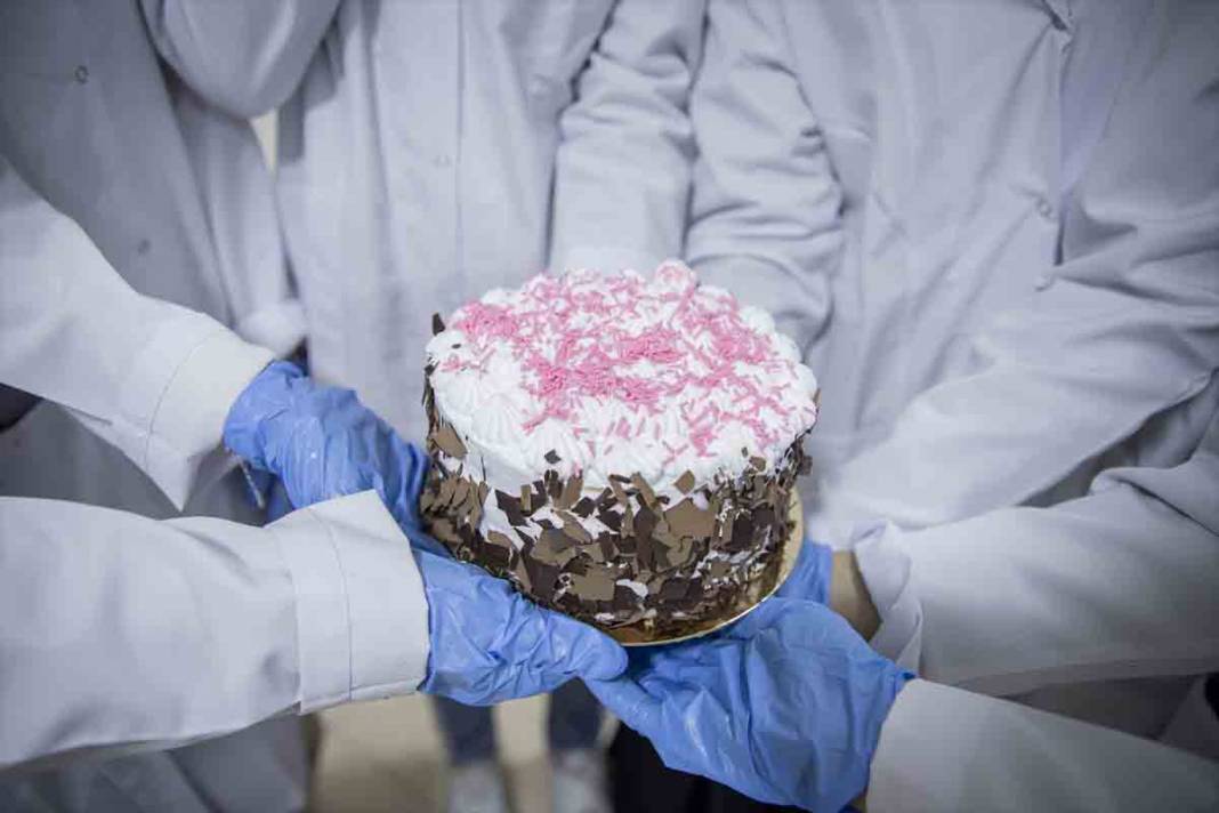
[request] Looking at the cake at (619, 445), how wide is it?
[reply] Looks like 21.1cm.
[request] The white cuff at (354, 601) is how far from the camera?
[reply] 53.9cm.
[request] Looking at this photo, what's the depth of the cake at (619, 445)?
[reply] 56.6cm, roughly.
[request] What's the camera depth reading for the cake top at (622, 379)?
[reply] It's roughly 59.8cm from the lens.
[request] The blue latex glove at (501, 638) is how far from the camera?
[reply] Estimated at 56.4cm.
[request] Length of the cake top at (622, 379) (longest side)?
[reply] around 21.9cm
